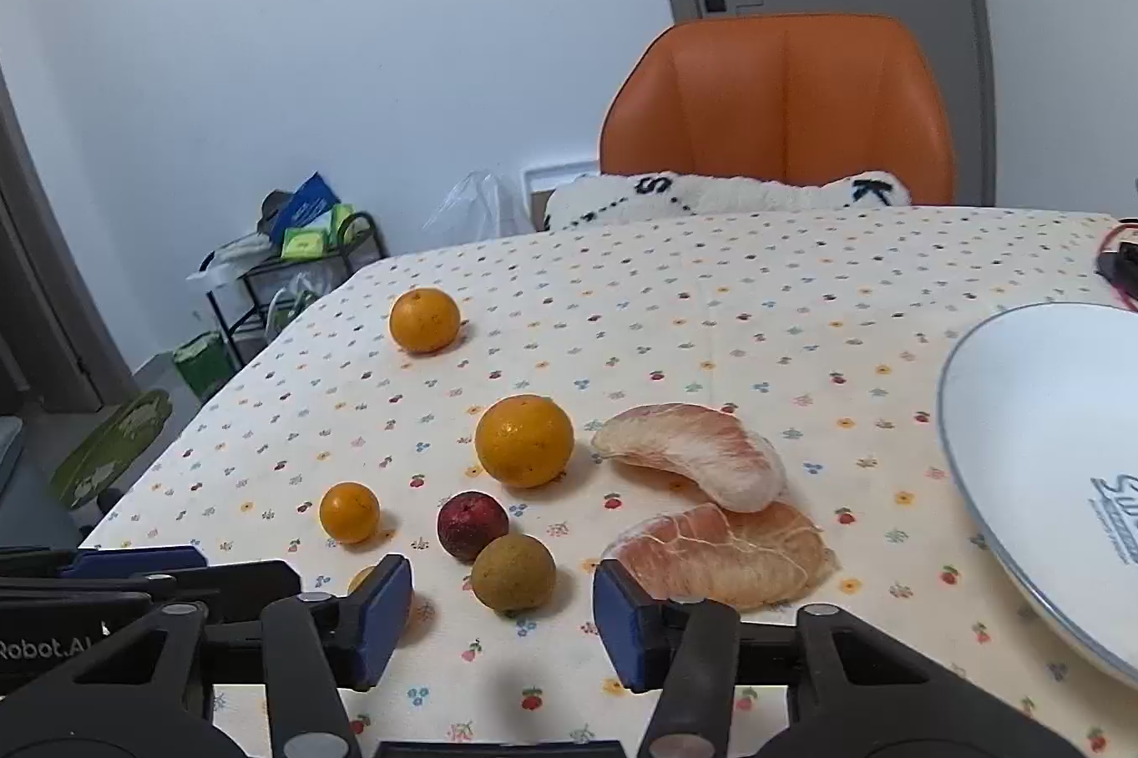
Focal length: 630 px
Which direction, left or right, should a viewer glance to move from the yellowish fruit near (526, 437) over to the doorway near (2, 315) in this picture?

Left

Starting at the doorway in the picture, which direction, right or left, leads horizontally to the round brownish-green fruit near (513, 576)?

Right

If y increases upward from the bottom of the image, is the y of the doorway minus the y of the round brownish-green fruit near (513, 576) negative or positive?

Positive

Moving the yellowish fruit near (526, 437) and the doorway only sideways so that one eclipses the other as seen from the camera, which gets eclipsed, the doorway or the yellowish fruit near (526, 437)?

The doorway

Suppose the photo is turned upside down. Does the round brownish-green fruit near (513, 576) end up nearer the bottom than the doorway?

No

